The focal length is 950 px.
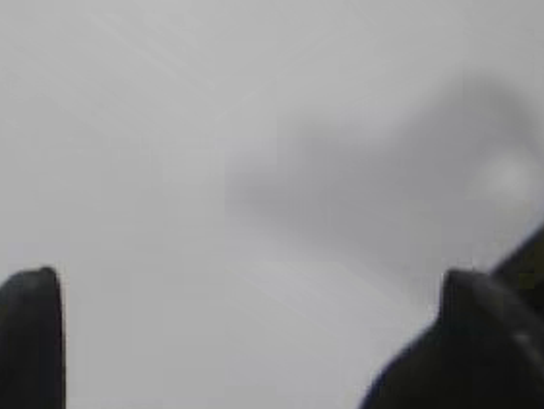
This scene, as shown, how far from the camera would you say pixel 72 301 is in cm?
36.3

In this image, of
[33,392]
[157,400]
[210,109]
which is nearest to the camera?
[33,392]

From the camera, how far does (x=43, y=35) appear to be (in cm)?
39.0

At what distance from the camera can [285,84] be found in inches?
15.27

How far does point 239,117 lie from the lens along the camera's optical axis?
38.4cm

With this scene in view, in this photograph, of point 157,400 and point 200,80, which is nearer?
point 157,400

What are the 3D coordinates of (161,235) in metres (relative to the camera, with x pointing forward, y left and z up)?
(0.371, 0.043, -0.012)

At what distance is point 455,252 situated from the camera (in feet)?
1.225

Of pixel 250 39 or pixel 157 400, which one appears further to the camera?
pixel 250 39

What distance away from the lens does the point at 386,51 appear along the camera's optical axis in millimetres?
393

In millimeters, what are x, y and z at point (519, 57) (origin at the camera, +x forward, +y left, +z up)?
(394, -102, 61)

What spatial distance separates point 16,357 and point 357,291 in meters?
0.276

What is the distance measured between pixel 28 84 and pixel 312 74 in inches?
4.62

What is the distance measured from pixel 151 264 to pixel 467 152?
132mm

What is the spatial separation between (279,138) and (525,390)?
0.293 metres

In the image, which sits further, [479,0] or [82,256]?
[479,0]

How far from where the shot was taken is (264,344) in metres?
0.362

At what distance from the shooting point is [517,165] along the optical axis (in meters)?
0.383

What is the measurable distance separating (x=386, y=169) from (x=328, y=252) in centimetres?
4.1

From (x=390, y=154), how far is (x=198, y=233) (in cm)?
8.2

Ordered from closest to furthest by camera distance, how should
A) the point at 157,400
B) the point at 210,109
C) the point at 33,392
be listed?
1. the point at 33,392
2. the point at 157,400
3. the point at 210,109

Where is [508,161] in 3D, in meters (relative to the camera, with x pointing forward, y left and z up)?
(0.383, -0.093, 0.017)

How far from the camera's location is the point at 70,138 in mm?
379
